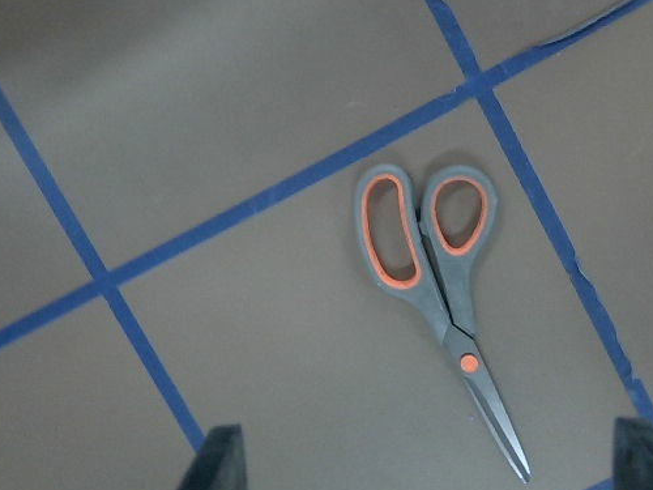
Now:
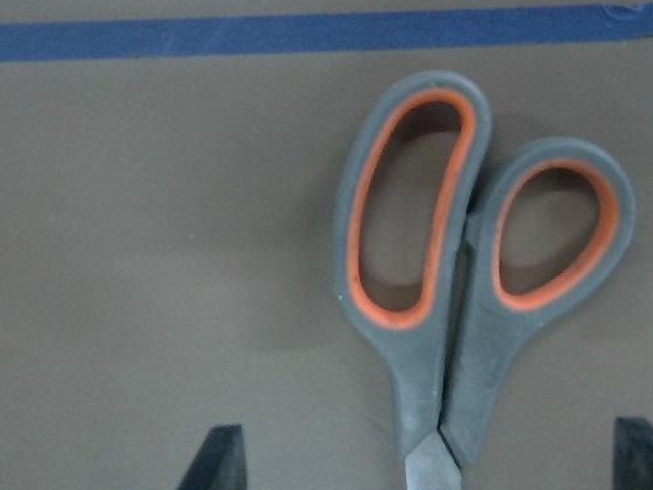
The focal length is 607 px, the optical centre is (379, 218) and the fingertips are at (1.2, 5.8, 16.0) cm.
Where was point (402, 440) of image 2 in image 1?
[438, 336]
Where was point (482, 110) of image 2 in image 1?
[401, 176]
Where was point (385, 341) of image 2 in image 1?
[408, 294]
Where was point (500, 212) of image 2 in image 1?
[431, 215]
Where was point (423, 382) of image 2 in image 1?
[433, 305]
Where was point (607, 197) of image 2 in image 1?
[478, 185]
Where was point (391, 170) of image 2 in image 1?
[375, 218]
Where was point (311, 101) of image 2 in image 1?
[326, 205]
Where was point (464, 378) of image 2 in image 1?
[451, 295]
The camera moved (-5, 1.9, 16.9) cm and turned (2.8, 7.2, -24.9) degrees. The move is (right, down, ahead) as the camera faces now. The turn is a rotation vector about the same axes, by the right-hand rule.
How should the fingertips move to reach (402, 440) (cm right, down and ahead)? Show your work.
Same point in image 1: (438, 336)
Lens distortion: small
Without the rotation = (438, 336) rotated by (-2.8, -7.2, 24.9) degrees = (302, 364)
Disparity in x = 302 − 402 = -100 px
Pixels from centre = 302 − 379 = -77 px
Depth = (focal length × move right − pixels from centre × move ahead) ÷ disparity = (607 × (-5) − (-77) × 16.9) ÷ (-100) = (-3035 − (-1301.3)) ÷ (-100) = -1733.7 ÷ (-100) = 17.3 cm
Right of the camera = (x − centre x) × depth ÷ focal length = (402 − 379) × 17.3 ÷ 607 = 0.7 cm
Down from the camera = (y − centre y) × depth ÷ focal length = (440 − 218) × 17.3 ÷ 607 = 6.3 cm
Offset = (right, down, depth) − fingertips = (0.7, 6.3, 17.3) − (1.2, 5.8, 16.0) = (-0.5, 0.5, 1.3) cm
Is that point where the fingertips would close? maybe
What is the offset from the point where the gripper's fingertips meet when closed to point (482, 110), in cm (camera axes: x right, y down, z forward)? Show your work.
Same point in image 1: (401, 176)
Lens distortion: small
Without the rotation = (401, 176) rotated by (-2.8, -7.2, 24.9) degrees = (336, 202)
Disparity in x = 336 − 482 = -146 px
Pixels from centre = 336 − 379 = -43 px
Depth = (focal length × move right − pixels from centre × move ahead) ÷ disparity = (607 × (-5) − (-43) × 16.9) ÷ (-146) = (-3035 − (-726.7)) ÷ (-146) = -2308.3 ÷ (-146) = 15.8 cm
Right of the camera = (x − centre x) × depth ÷ focal length = (482 − 379) × 15.8 ÷ 607 = 2.7 cm
Down from the camera = (y − centre y) × depth ÷ focal length = (110 − 218) × 15.8 ÷ 607 = -2.8 cm
Offset = (right, down, depth) − fingertips = (2.7, -2.8, 15.8) − (1.2, 5.8, 16.0) = (1.5, -8.6, -0.2) cm
Is that point where the fingertips would close? no
